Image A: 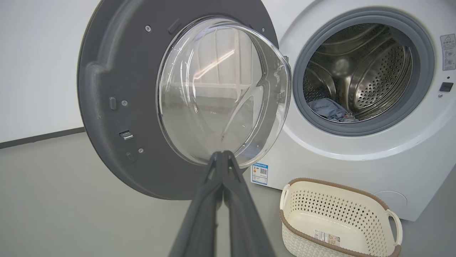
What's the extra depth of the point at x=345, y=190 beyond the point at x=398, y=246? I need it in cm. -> 16.9 cm.
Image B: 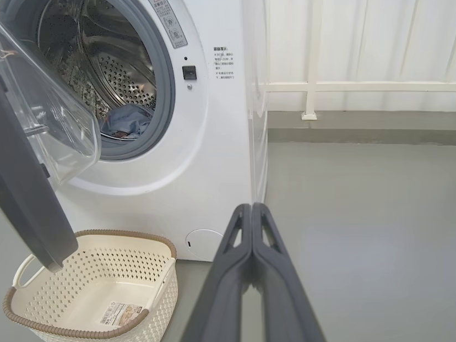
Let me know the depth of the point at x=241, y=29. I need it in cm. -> 36.4 cm.
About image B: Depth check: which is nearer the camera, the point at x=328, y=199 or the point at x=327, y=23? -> The point at x=328, y=199.
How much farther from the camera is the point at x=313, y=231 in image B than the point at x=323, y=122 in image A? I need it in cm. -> 16.3 cm.
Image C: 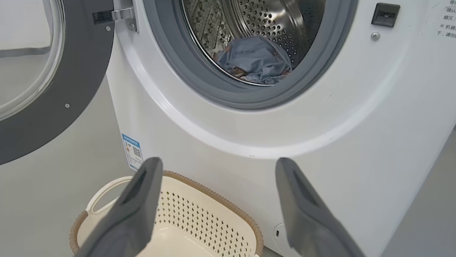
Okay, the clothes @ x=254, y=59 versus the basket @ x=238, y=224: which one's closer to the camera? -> The basket.
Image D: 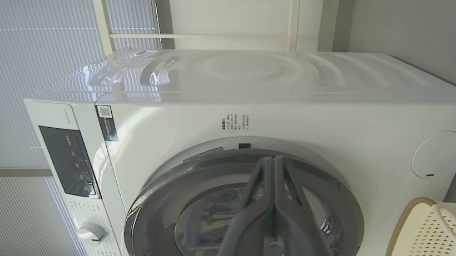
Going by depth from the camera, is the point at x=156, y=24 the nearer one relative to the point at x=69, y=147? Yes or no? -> No.
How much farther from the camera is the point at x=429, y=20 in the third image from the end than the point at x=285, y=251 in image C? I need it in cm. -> 40.7 cm.
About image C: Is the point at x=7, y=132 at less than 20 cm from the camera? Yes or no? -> No.
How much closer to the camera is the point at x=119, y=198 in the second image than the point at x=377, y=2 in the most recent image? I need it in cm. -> 22.3 cm.
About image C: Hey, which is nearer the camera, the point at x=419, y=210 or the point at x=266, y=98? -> The point at x=266, y=98.
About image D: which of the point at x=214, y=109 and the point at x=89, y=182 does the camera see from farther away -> The point at x=89, y=182.
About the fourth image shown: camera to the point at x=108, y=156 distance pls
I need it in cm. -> 48.4 cm.
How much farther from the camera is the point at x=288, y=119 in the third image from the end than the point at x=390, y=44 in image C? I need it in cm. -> 88.1 cm.
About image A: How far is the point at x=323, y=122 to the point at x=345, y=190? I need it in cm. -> 22.3 cm.
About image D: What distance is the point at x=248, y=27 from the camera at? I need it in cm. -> 108.1 cm.
